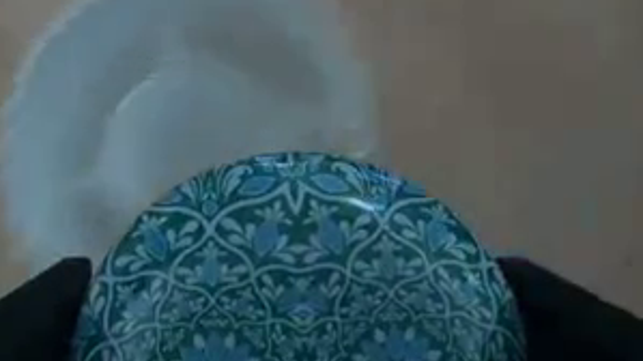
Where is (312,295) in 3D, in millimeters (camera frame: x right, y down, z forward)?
(-1, 13, 82)

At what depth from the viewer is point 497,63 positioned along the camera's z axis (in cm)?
32.8

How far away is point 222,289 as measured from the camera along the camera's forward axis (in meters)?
0.081

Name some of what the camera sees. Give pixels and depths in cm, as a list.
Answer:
- round tin (299, 353): 8.0 cm

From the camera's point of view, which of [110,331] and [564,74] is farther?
[564,74]

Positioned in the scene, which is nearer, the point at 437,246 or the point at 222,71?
the point at 437,246

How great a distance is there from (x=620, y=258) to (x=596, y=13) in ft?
0.358

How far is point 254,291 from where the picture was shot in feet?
0.267

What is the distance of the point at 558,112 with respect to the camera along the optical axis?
0.321m

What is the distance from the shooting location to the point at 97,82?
13.59 inches

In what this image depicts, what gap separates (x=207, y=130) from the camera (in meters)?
0.336

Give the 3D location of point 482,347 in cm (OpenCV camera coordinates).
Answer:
(1.8, 1.9, 8.4)

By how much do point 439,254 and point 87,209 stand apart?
0.279 metres

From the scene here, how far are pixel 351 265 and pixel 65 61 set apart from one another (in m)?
0.308

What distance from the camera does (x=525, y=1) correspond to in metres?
0.333

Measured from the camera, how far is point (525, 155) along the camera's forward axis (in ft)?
1.044

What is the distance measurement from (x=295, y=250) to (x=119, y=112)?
0.279m
